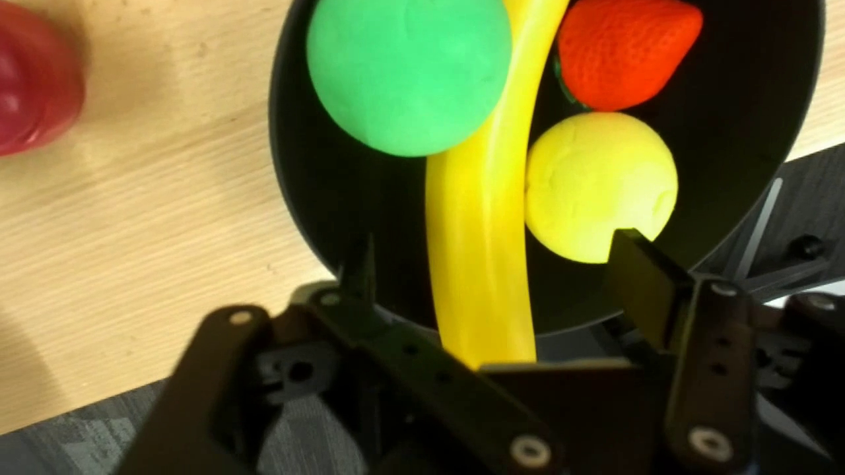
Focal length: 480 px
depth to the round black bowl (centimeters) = 19
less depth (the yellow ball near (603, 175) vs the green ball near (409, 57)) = green ball
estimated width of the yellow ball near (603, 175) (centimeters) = 5
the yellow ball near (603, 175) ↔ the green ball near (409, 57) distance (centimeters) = 9
